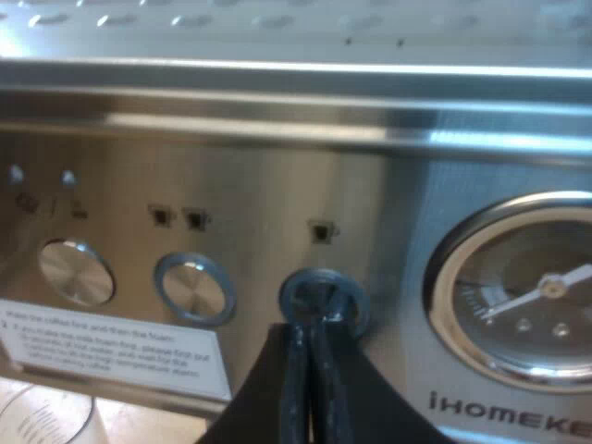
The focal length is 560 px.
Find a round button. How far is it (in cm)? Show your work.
Position in the image: (72, 267)
Opposite edges: (47, 243), (106, 301)
Span in pixels = √((106 − 47)² + (301 − 243)²) = 83 px
Physical span ≈ 1.9 cm
Distance from the camera = focal length × physical span / span in pixels = 560 × 1.9 / 83 = 12.8 cm
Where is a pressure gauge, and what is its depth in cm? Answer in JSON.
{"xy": [509, 277], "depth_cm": 10.6}
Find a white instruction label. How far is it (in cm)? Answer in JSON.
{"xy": [173, 358], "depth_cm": 14.3}
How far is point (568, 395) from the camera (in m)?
0.115
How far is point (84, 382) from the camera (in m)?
0.159
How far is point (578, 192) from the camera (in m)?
0.091
